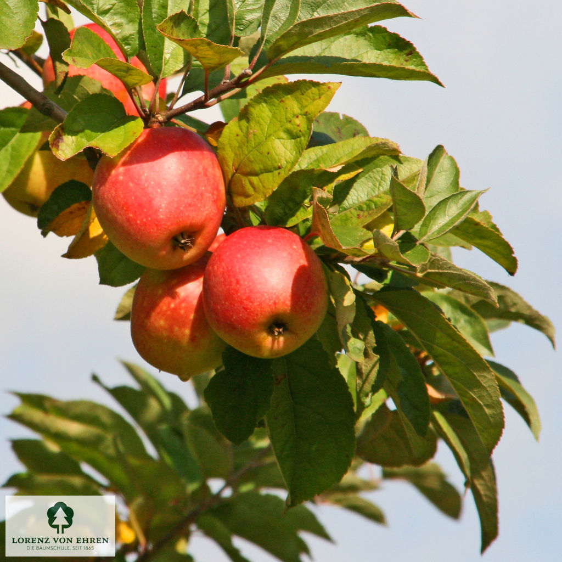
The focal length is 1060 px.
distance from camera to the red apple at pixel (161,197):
0.561m
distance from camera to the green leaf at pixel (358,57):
0.591m
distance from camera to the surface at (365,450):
0.847m
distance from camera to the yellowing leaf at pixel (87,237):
0.649m
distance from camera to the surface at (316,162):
0.599m
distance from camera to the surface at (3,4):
0.574m
